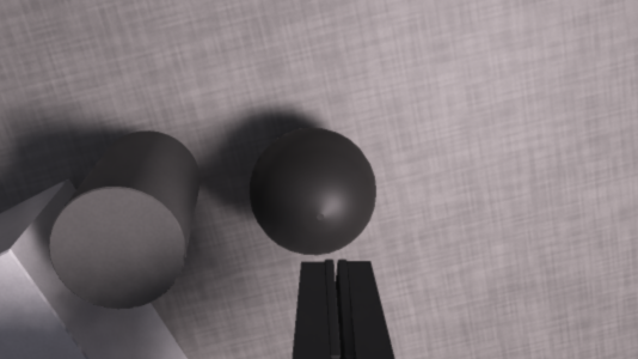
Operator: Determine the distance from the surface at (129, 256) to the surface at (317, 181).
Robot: 5.4 centimetres
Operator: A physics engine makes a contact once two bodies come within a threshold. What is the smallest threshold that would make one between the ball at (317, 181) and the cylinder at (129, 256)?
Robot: 1.7 centimetres
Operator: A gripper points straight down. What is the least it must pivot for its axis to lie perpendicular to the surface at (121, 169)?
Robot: 90 deg
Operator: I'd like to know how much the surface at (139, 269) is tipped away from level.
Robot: 0 deg
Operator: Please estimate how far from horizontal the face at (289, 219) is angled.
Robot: 25 deg
